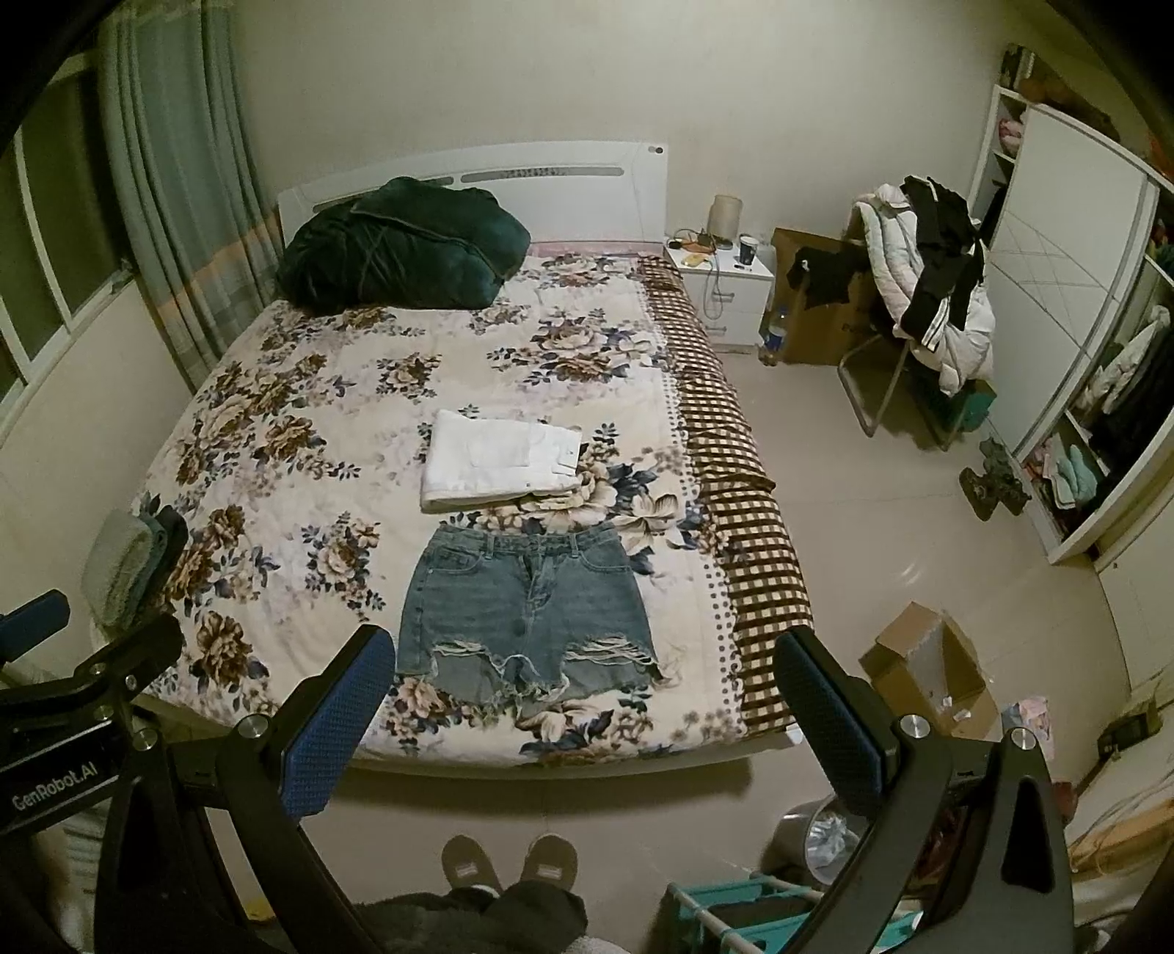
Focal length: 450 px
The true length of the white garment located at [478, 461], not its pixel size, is 32.2 cm.
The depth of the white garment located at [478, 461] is 91.7 cm.
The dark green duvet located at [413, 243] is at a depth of 132.0 cm.
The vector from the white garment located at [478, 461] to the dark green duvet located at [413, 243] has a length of 98.9 cm.
